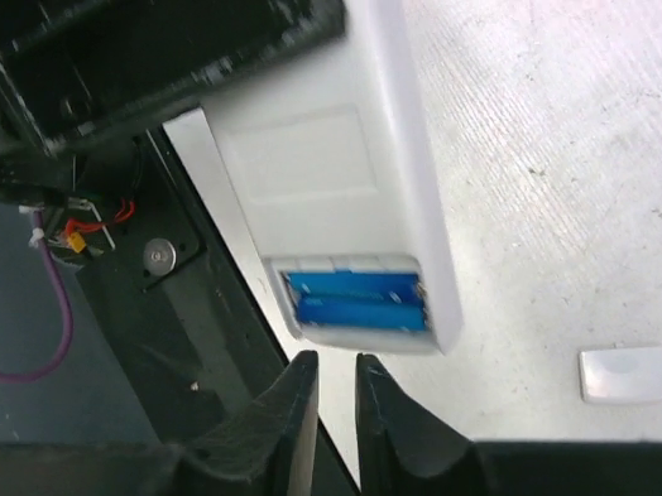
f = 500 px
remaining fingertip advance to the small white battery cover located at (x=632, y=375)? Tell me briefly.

Roughly 8.2 cm.

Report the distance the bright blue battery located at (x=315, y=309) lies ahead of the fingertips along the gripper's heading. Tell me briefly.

Around 0.8 cm to go.

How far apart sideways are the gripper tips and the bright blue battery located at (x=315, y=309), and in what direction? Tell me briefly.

Just about 0.6 cm to the left.

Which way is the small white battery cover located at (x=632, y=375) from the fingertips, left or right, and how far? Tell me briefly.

Probably 18.3 cm to the right.

